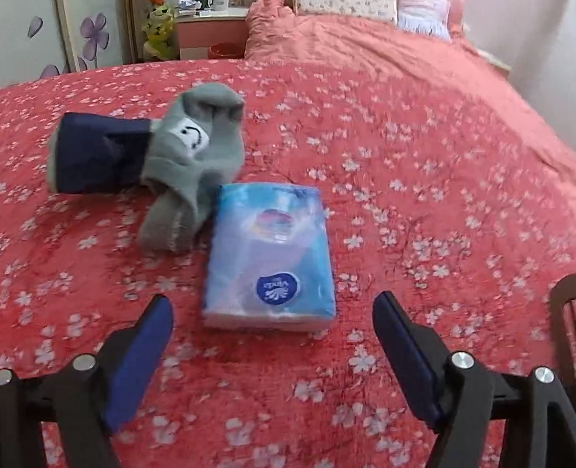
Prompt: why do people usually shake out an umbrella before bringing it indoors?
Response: To get the rainwater off so it doesn't drip on the floor.

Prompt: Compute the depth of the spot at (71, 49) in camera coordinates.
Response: The spot at (71, 49) sits about 102.7 cm away.

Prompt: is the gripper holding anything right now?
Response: No, the jaws are open and nothing is between their tips.

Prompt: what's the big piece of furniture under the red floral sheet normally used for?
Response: It looks like a bed, which is normally used for sleeping.

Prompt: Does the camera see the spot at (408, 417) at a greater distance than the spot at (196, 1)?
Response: no

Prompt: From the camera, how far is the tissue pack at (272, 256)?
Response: Close to 13.4 cm.

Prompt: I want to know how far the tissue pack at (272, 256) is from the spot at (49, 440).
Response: Estimated: 13.5 cm.

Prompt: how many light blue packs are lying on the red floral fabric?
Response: There is one light blue pack.

